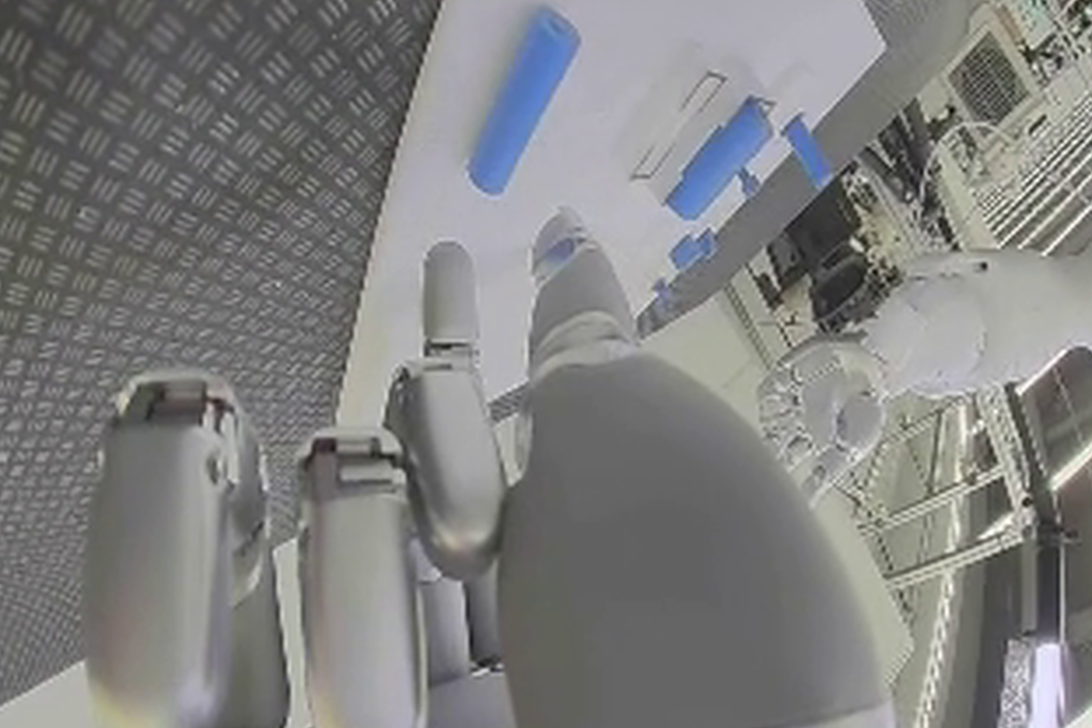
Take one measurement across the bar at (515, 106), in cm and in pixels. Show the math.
Actual span ≈ 5.0 cm
Edges: (476, 186), (562, 14)
Apparent span = sqrt((562 - 476)^2 + (186 - 14)^2) = 192 px
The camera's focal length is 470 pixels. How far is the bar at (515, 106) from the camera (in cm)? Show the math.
Depth = focal length * actual span / apparent span = 470 * 5.0 / 192 = 12.2 cm
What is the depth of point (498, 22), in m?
0.116
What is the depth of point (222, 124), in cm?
9.0
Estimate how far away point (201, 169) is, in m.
0.095
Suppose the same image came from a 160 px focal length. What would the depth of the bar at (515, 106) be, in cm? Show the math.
Depth = focal length * actual span / apparent span = 160 * 5.0 / 192 = 4.2 cm
